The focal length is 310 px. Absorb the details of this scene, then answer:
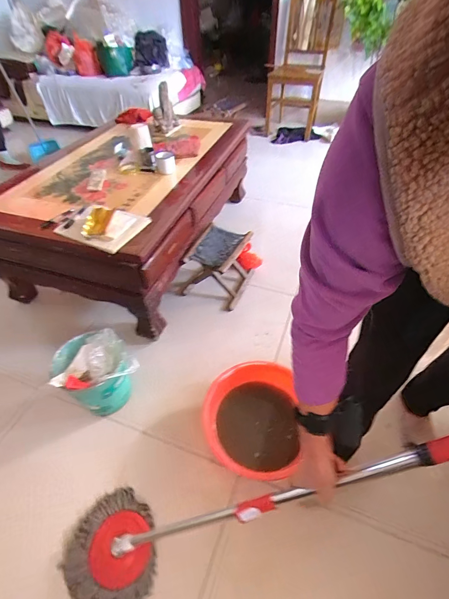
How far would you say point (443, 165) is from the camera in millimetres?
160

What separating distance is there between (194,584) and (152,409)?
1.695 feet

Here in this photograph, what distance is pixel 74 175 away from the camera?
4.922 ft

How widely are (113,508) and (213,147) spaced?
154.6cm

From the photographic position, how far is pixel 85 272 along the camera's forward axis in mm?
1164

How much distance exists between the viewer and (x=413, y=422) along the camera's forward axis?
1100 mm

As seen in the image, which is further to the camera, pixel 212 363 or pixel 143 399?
pixel 212 363

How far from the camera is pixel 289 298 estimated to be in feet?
4.867

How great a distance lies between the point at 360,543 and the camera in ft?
3.681

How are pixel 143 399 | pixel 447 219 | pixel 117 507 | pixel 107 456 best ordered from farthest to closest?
pixel 143 399, pixel 107 456, pixel 117 507, pixel 447 219

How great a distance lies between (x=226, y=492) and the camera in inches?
37.95

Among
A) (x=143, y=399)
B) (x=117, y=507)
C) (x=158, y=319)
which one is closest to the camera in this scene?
(x=117, y=507)

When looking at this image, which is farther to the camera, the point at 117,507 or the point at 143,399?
the point at 143,399

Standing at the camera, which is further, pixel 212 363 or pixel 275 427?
pixel 212 363

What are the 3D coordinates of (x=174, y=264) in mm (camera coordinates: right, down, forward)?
(-213, -149, 1337)

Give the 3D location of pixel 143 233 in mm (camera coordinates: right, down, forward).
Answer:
(-279, -227, 1077)

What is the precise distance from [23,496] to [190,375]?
2.154ft

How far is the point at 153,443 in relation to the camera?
1.036 meters

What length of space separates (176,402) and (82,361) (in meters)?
0.384

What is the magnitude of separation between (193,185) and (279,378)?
869 mm

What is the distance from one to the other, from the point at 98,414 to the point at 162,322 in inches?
16.68

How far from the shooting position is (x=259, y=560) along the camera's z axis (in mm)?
1109

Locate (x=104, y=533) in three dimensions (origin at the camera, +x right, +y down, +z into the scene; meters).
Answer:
(-0.330, 0.643, 0.862)
